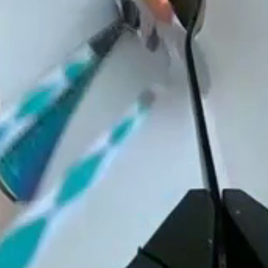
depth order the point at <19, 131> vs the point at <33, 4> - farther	The point at <33, 4>.
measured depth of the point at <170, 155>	24.6 cm.
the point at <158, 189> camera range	23.9 cm.
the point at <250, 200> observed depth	9.9 cm.
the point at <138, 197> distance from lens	23.3 cm.
